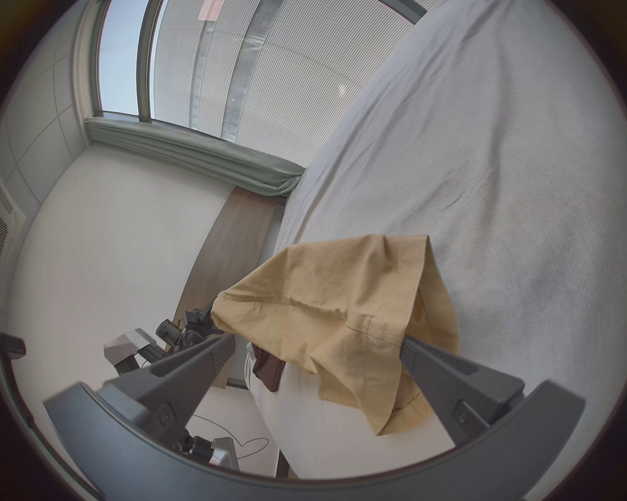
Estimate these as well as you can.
Estimate the camera's range to the spot at (254, 157). No need to be exact.
45in
Estimate the camera's range to the spot at (326, 101). No need to be exact.
34in
Estimate the camera's range to the spot at (313, 159). No need to be exact.
44in
Estimate the camera's range to the spot at (440, 187). No need to be exact.
7in
Estimate the camera's range to the spot at (234, 325). No need to be exact.
10in
Estimate the camera's range to the spot at (338, 199). No need to be exact.
18in
